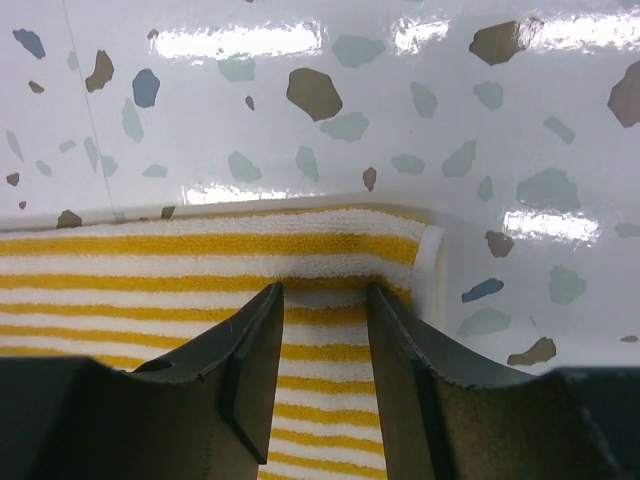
To reach the striped towel at (118,294), the hand has to go left.
The striped towel at (118,294) lies ahead of the gripper tips, along the gripper axis, by 2 centimetres.
